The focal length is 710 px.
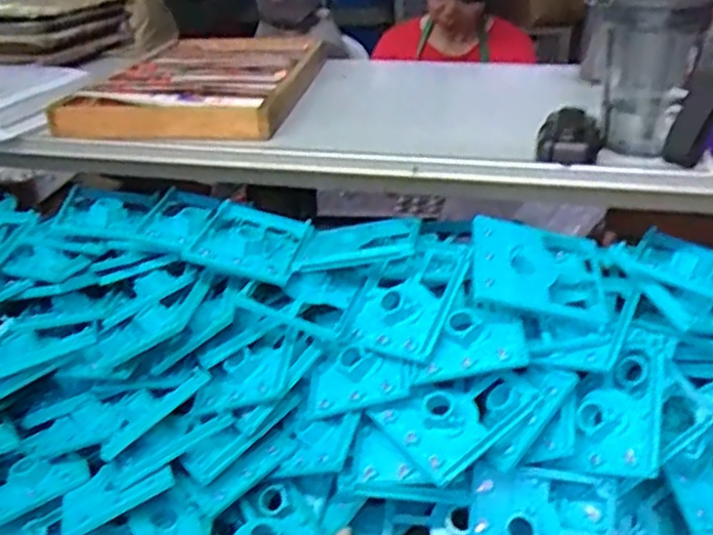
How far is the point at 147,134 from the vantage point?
72.7cm

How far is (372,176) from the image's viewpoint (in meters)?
0.64

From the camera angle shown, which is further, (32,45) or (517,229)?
(32,45)

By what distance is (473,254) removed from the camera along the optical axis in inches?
25.00

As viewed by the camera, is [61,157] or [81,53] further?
[81,53]

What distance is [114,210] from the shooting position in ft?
2.47

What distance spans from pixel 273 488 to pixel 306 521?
0.04 m

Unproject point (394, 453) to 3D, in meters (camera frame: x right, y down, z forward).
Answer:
(0.035, 0.169, 0.649)

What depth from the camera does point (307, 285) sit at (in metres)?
0.67

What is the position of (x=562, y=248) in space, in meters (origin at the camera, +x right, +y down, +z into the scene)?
(0.191, -0.018, 0.662)

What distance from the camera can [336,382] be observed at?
0.64 meters

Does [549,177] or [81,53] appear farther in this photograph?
[81,53]

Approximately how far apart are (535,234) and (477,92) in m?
0.37

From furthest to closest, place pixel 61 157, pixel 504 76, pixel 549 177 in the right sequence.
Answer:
pixel 504 76 > pixel 61 157 > pixel 549 177

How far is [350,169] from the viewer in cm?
62.5

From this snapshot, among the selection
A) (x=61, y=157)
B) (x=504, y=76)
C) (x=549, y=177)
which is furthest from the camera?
(x=504, y=76)

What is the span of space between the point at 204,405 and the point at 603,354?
354 mm

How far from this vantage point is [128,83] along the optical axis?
0.75 meters

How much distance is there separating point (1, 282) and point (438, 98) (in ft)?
1.89

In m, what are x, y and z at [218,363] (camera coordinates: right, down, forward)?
(-0.127, 0.089, 0.661)

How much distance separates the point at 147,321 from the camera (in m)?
0.68

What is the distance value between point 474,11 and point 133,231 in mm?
1104

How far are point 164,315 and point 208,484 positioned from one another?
0.16 metres
